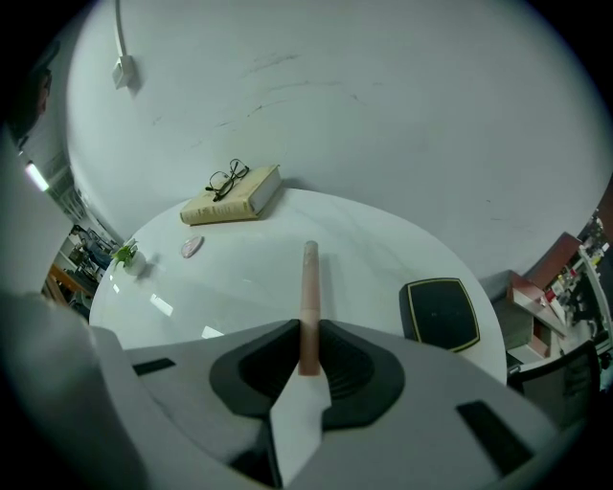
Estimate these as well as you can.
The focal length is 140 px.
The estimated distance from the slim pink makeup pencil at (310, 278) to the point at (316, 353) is 6.3 centimetres.
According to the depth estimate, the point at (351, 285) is 14.6 centimetres from the camera.
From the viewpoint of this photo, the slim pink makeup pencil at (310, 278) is 12.9 centimetres away.
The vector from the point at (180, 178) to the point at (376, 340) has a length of 69.1 centimetres.
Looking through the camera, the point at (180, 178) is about 40.3 centimetres away.
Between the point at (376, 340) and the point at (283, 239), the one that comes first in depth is the point at (376, 340).
